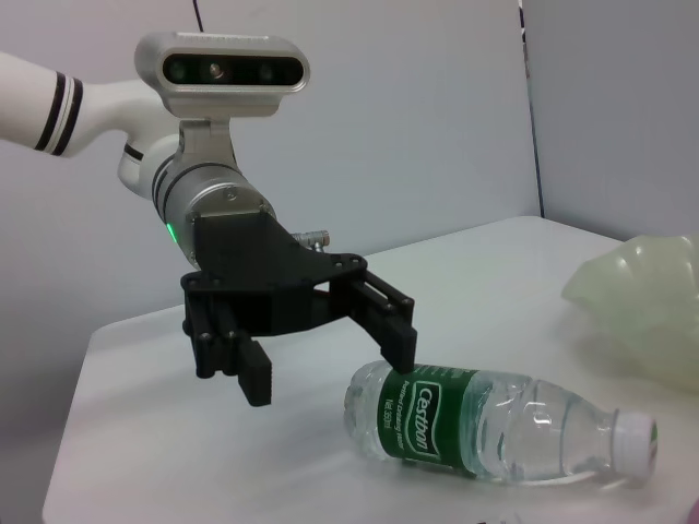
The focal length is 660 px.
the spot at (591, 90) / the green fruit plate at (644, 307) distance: 12.7 in.
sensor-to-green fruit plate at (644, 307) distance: 21.0 in.
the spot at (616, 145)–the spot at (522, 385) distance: 18.1 in.
